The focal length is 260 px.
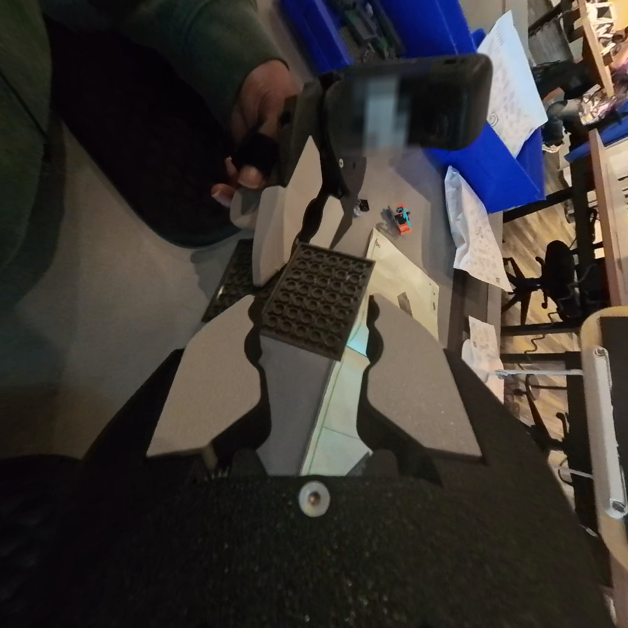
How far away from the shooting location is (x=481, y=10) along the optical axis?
0.699m

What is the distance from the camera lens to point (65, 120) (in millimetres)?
207

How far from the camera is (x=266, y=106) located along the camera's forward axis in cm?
18.1

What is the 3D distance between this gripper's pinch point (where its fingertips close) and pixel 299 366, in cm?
16.7

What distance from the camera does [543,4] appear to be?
158.22 inches

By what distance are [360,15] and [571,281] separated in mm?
2191

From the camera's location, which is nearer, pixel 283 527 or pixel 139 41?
pixel 283 527

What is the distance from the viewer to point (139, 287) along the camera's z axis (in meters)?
0.221

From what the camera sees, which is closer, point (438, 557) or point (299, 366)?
point (438, 557)

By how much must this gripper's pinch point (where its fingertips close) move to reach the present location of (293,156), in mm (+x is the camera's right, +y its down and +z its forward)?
(-11, -79, 2)

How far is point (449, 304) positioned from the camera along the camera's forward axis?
488 mm

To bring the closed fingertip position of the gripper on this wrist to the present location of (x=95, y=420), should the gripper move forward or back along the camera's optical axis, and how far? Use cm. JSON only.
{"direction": "forward", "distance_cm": 5.0}

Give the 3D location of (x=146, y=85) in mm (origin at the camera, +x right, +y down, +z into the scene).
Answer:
(-146, -199, 230)

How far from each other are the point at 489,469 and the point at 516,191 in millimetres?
699

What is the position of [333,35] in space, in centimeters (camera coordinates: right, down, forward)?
(2.4, -34.6, 32.7)

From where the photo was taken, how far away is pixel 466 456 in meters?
0.060

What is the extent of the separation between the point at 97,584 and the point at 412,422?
0.215ft

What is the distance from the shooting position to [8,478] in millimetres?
156

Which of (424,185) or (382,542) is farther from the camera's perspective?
(424,185)

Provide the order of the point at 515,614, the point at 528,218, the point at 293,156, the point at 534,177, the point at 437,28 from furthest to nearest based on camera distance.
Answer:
the point at 528,218, the point at 534,177, the point at 437,28, the point at 293,156, the point at 515,614

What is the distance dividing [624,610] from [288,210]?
178.1cm

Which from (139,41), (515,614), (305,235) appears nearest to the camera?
(515,614)

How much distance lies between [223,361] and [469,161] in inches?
24.98

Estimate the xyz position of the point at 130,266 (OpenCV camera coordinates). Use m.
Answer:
(-0.153, -0.040, 0.219)

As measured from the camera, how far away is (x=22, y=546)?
153 mm

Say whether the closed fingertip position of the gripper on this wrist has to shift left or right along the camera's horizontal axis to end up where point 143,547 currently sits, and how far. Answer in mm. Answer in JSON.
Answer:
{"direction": "left", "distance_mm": 28}

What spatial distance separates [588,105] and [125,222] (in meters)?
4.401
